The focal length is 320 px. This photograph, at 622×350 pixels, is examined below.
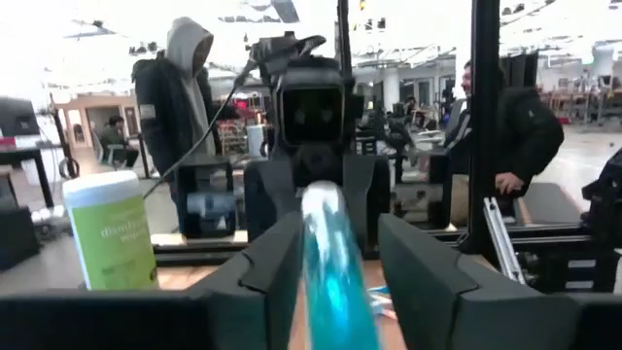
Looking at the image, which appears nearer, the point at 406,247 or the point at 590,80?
the point at 406,247

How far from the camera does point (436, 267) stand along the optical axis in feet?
0.225

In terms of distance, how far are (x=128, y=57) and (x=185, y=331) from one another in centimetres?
611.1

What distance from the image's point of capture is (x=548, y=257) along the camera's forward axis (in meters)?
0.579

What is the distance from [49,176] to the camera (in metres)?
3.903

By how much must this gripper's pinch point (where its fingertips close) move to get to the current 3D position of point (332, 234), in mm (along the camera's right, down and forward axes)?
(-2, 3, 13)

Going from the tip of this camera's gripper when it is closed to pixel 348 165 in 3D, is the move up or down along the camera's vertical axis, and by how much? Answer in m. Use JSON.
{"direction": "up", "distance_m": 0.027}

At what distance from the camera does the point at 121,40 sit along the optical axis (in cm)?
489.5

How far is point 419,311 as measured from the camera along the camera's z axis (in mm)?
77

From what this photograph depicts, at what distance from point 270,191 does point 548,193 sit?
3.724 meters

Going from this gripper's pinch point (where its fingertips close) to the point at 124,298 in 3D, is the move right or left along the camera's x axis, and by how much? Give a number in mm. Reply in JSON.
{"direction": "left", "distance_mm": 31}

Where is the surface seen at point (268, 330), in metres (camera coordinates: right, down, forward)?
(-0.009, 0.029, 0.060)

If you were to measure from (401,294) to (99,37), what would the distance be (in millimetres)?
6062

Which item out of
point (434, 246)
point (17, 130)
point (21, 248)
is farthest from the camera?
point (17, 130)

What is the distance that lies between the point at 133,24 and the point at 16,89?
70.51 inches

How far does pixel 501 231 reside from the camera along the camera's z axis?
542 mm

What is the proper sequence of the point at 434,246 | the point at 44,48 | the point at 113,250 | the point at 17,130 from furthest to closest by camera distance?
the point at 44,48, the point at 17,130, the point at 113,250, the point at 434,246

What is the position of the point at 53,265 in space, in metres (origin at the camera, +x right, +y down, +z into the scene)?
(-2.391, 0.816, 2.874)

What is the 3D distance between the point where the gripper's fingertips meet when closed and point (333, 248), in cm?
1.1

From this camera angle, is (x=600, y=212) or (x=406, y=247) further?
(x=600, y=212)

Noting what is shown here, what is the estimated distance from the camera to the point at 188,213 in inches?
8.46

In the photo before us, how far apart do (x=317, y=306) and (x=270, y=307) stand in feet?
0.150

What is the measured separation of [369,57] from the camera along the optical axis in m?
4.915

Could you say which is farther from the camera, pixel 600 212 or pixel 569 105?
pixel 569 105

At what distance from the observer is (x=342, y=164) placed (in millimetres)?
227

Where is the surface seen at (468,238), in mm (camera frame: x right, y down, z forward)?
(298, 117, 599)

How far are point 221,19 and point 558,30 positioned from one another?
491.0 centimetres
